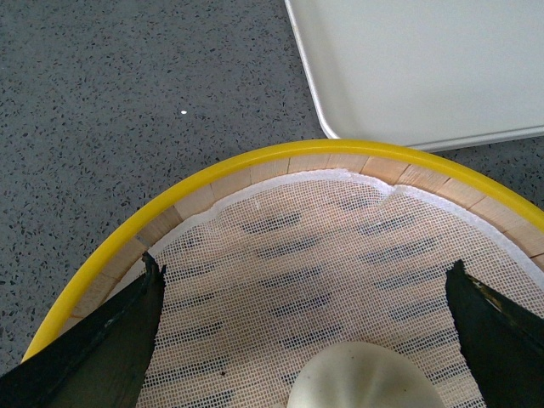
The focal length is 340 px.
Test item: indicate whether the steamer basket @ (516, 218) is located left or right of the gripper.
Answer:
right
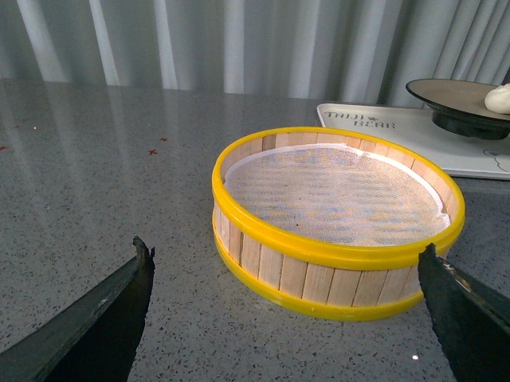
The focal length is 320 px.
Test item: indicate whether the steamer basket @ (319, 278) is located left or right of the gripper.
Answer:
right
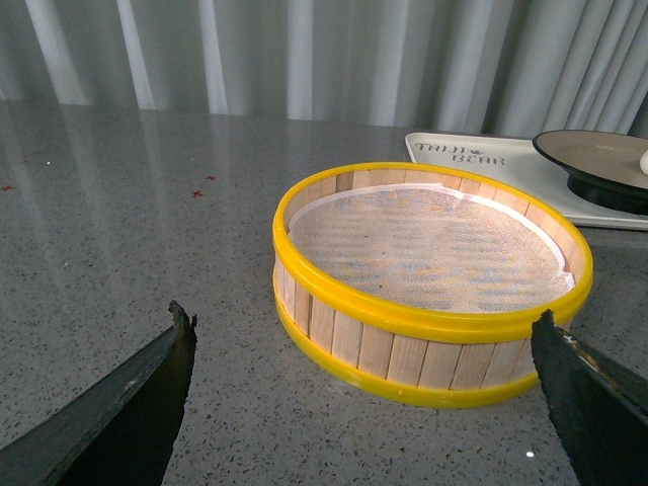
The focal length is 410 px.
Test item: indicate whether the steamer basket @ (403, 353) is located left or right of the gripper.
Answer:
right
